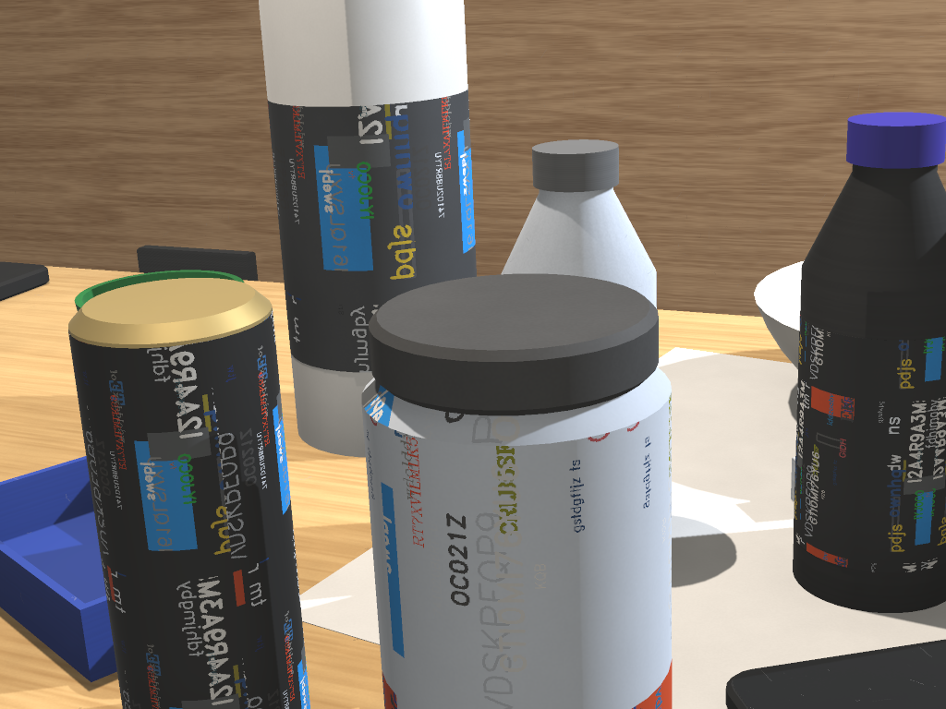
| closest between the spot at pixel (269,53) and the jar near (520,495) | the jar near (520,495) |
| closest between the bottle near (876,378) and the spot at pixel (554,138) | the bottle near (876,378) |
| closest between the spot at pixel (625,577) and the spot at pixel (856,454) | the spot at pixel (625,577) |
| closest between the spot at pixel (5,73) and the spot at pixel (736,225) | the spot at pixel (736,225) |
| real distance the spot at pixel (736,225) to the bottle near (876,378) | 253.8 cm |
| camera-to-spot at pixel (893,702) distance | 38.6 cm |
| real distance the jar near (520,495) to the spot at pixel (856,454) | 18.2 cm |
